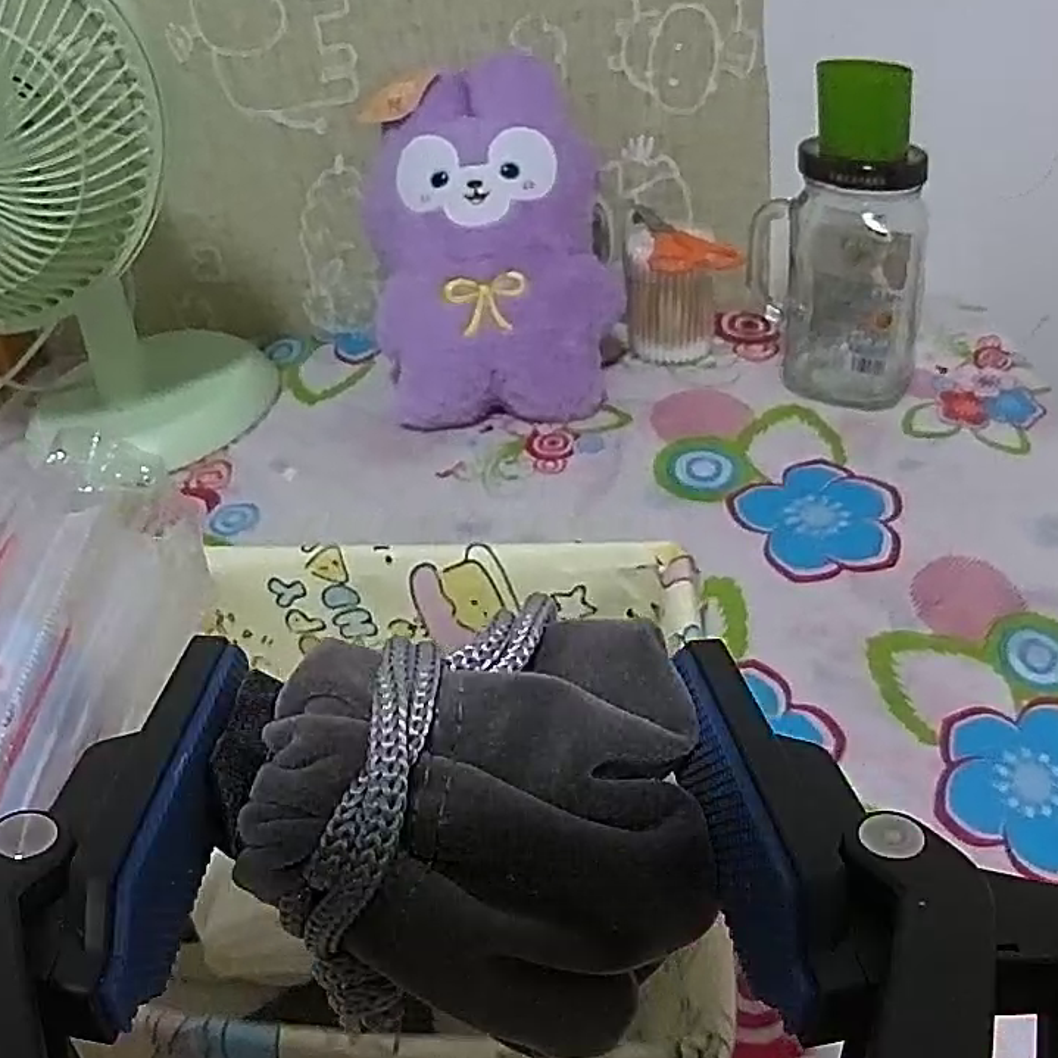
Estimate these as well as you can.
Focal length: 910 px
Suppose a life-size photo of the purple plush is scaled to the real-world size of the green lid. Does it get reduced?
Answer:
yes
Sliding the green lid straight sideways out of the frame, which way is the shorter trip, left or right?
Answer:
right
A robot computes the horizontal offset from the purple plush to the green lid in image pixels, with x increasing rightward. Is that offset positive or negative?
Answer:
positive
